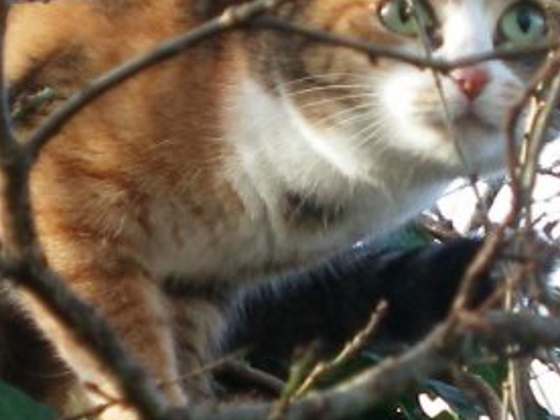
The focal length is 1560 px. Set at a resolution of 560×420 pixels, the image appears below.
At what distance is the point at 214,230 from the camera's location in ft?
9.85

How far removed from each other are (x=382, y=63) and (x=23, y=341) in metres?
1.01

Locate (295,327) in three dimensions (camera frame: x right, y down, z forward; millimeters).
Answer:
(33, 252, 3380)

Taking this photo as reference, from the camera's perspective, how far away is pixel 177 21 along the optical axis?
2.98 m

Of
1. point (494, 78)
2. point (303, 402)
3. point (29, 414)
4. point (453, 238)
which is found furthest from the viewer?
point (453, 238)

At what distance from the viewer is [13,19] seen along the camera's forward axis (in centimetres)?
308

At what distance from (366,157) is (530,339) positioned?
5.47 ft

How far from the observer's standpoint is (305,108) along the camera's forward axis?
2977mm

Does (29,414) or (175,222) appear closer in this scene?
(29,414)

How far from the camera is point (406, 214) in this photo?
3205 millimetres

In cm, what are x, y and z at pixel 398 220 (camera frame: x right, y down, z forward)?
(24, 2, 321)

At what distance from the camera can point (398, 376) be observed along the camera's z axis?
1.26 meters

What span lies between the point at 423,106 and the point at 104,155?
60 cm

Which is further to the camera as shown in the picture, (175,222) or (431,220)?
(431,220)

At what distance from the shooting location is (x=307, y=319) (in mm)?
3387

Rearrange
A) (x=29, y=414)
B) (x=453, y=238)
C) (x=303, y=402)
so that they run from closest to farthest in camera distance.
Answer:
(x=303, y=402) → (x=29, y=414) → (x=453, y=238)

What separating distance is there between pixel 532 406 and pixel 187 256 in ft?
2.34

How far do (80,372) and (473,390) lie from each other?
0.68 m

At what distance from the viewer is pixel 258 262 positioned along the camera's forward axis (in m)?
3.14

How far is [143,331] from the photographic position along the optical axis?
2.87m

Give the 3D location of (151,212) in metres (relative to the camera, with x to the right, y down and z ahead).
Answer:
(-0.24, 0.00, 2.93)

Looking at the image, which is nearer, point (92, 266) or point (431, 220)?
point (92, 266)

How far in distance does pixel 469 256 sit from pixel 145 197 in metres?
0.62
